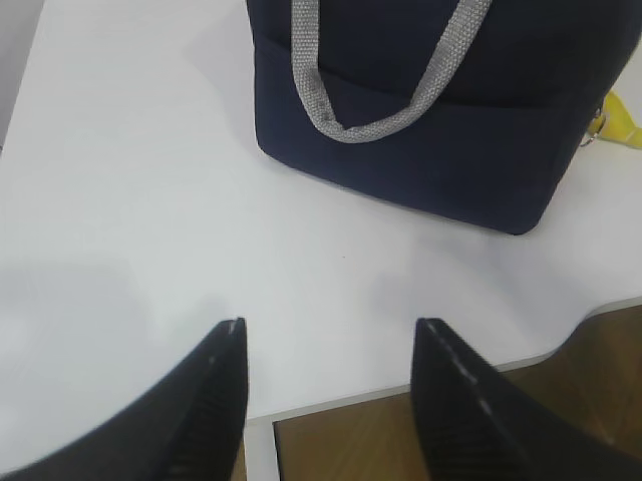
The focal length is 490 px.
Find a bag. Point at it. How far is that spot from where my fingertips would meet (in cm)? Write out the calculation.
Where the fingertips would meet: pixel (332, 358), depth ≈ 12.0 cm
Bag: pixel (431, 149), depth ≈ 29.6 cm
Forward = object depth - fingertip depth = 29.6 - 12.0 = 17.6 cm
Right of the fingertips ≈ 6.3 cm
Down from the fingertips ≈ -7.8 cm
Total distance = √(forward² + right² + down²) = √(17.6² + 6.3² + (-7.8)²) = 20.3 cm
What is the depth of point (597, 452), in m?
0.067
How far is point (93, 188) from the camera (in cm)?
37.0
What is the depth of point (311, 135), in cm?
33.1
